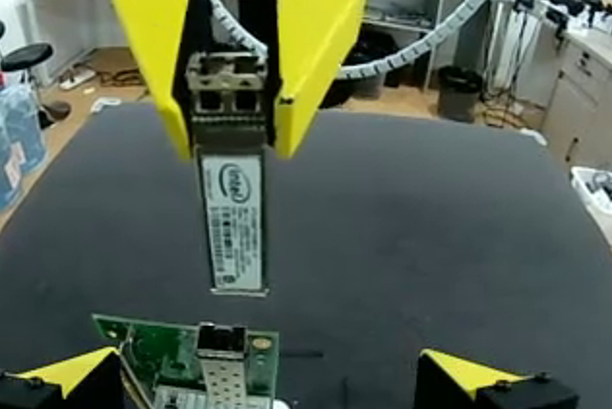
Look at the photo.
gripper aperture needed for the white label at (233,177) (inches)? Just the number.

0.6

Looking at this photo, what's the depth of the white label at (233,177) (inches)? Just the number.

4.2

